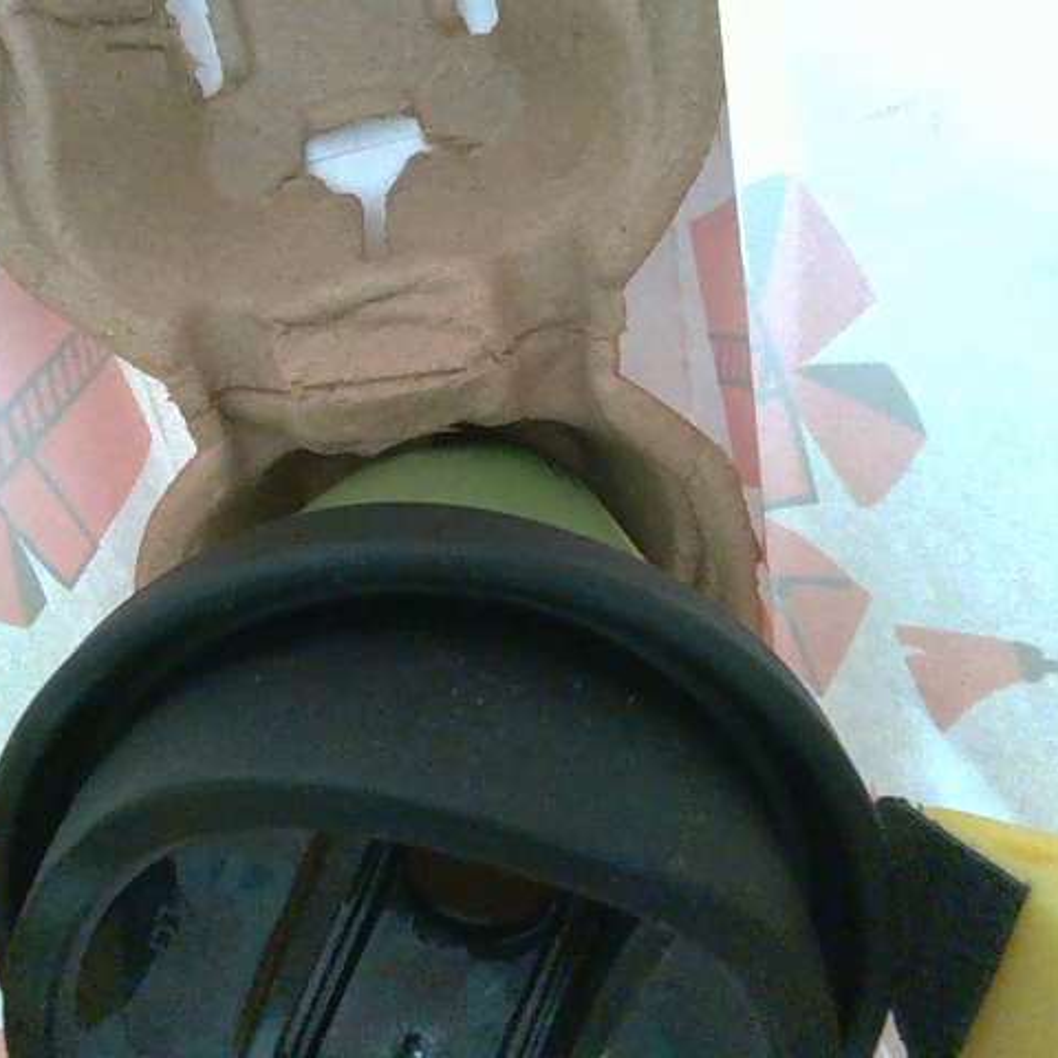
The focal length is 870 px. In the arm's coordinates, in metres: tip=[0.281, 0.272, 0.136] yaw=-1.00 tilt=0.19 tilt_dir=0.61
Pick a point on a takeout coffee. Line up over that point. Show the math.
Takeout coffee: pixel (433, 728)
Spot straight below the gripper: (435, 858)
Gap right in the picture ~ 0.000 m
Gap up in the picture ~ 0.025 m
Picture right, in the arm's axes = (cos(yaw), sin(yaw)) = (cos(-1.00), sin(-1.00)) = (0.540, -0.841)
Picture up, in the arm's axes = (-sin(yaw), cos(yaw)) = (0.841, 0.540)
Move = gap right * picture right + gap up * picture up = 0.000 * (0.540, -0.841) + 0.025 * (0.841, 0.540) = (0.021, 0.014) m
Goal = tip + move = (0.281, 0.272) + (0.021, 0.014) = (0.302, 0.286) m
Distance to move = sqrt(0.021**2 + 0.014**2) = 0.025 m
Lined up before moving (within 0.02 m)? 0.025 >= 0.02, so no
